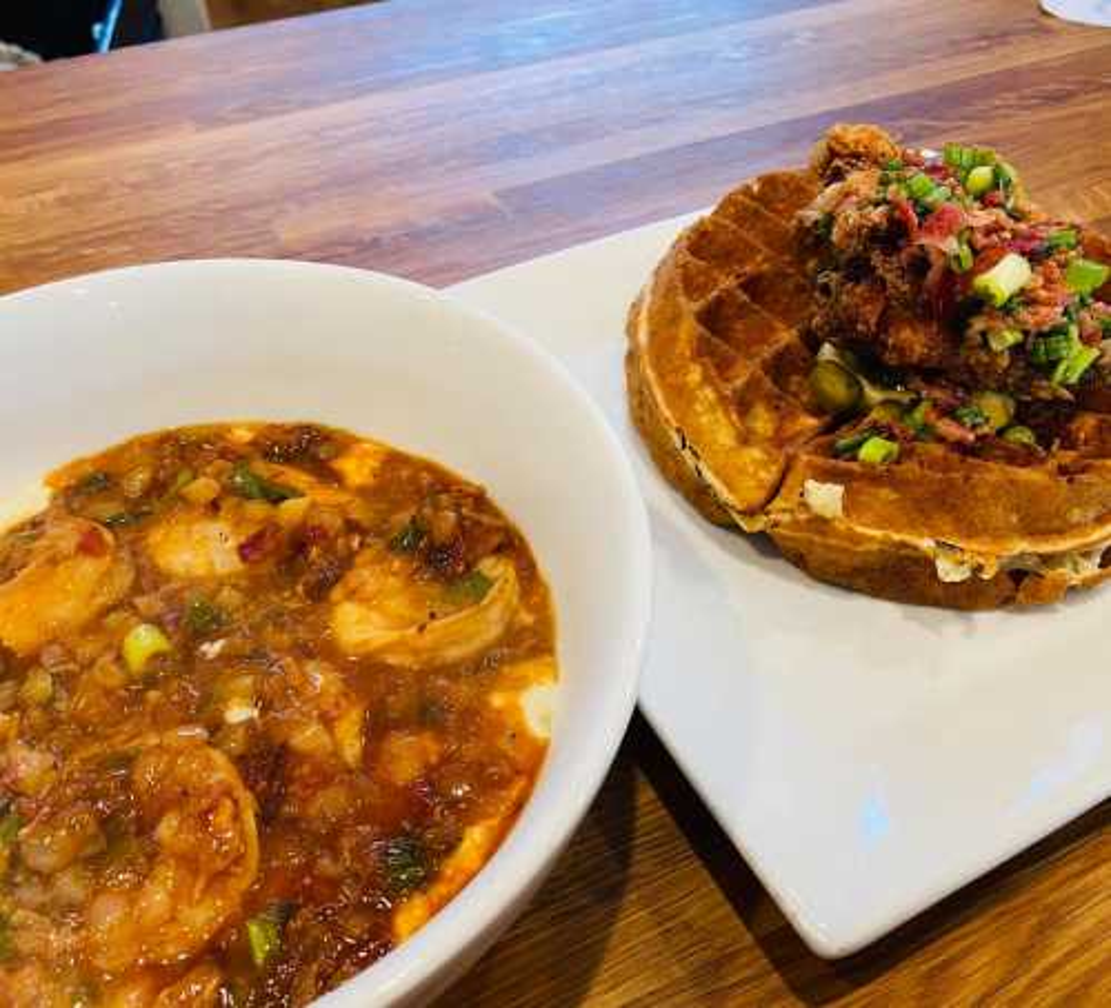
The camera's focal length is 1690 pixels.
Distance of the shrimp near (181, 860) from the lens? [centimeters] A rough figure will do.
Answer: Looks like 37 cm.
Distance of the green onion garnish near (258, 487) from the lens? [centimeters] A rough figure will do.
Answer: Looks like 45 cm.
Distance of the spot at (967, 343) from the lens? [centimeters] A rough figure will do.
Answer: Looks like 50 cm.
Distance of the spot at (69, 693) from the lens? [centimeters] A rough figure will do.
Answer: Looks like 40 cm.
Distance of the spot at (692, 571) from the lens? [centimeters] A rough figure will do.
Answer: Looks like 50 cm.
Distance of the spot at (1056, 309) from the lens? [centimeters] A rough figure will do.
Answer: Looks like 49 cm.
